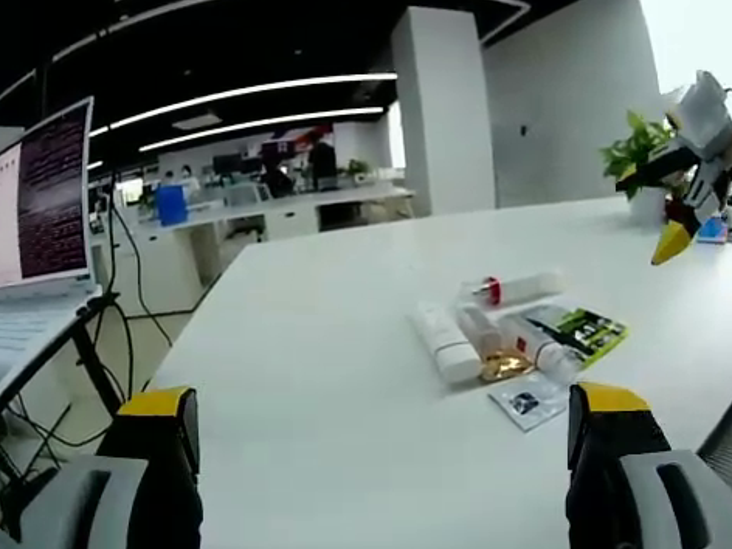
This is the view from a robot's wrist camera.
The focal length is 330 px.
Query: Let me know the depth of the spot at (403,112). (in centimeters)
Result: 291.6 centimeters
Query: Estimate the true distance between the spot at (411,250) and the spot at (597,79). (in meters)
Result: 2.529 meters
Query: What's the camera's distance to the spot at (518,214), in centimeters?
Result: 112.9 centimeters
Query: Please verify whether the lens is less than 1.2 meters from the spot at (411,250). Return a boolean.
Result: true
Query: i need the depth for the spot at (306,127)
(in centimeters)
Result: 482.0 centimeters
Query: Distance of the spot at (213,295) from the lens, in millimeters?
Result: 650 millimeters
